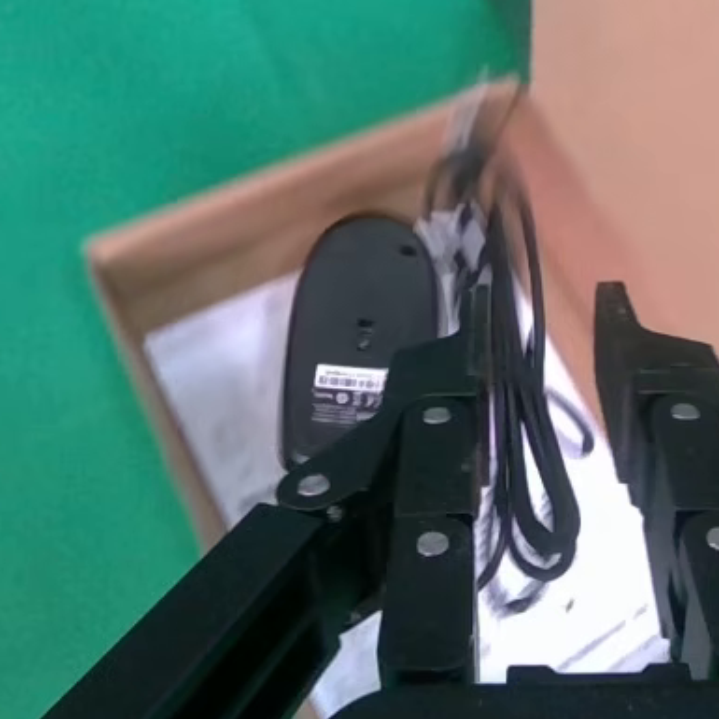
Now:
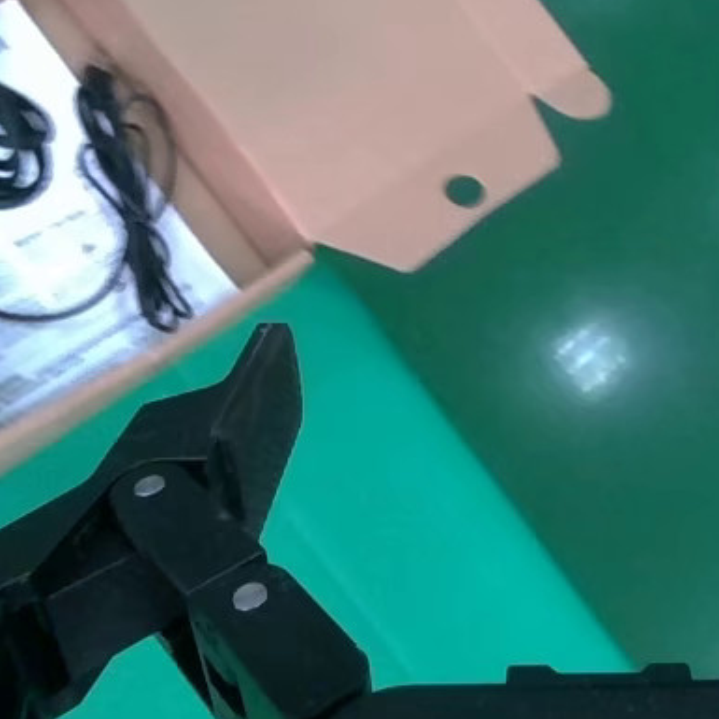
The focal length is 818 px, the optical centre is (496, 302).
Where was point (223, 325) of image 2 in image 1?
hidden
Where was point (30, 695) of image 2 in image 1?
on the gripper
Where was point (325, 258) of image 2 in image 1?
out of view
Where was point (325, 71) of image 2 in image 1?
out of view
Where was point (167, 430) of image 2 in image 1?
on the gripper
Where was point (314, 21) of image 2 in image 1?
out of view
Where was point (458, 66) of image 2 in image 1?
out of view
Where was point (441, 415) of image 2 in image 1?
out of view
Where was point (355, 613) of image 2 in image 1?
out of view
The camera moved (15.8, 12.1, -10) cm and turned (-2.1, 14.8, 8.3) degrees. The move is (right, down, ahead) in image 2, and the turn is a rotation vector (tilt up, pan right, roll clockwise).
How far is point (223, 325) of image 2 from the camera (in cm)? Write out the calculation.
Match in image 1: hidden, so can't triangulate
Estimated depth ≈ 43.4 cm
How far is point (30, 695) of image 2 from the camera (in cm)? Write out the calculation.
Match in image 1: it moves with the camera, so can't triangulate
Estimated depth ≈ 8.7 cm
